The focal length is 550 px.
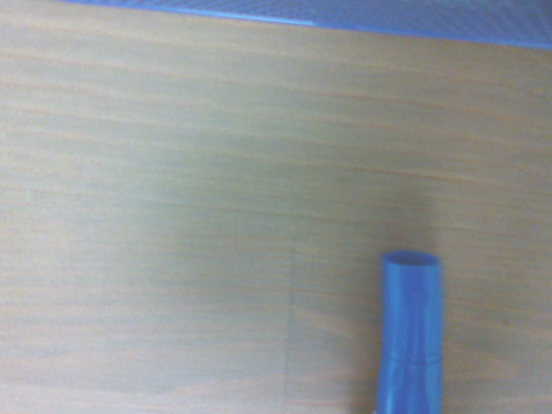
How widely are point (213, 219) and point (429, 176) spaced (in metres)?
0.052

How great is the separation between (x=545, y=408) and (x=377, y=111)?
0.088 m

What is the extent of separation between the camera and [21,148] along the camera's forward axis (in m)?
0.130

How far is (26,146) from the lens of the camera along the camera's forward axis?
0.427 feet

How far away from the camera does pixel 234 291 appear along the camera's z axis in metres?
0.137

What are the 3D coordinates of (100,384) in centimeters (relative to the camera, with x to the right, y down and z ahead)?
(-4.5, 4.6, 14.4)

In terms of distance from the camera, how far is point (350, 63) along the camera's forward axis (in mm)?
124

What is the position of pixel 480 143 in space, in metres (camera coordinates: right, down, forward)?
(0.047, -0.015, 0.128)

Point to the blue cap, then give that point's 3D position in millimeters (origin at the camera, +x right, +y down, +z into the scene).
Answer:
(410, 338), at (31, 30, 129)

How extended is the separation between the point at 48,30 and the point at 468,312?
118 millimetres

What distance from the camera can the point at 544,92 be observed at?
12.5cm

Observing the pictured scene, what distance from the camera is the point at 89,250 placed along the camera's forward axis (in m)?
0.136

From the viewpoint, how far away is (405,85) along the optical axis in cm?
12.5

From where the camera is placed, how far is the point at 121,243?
5.32 inches

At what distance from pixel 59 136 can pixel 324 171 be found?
0.062 m
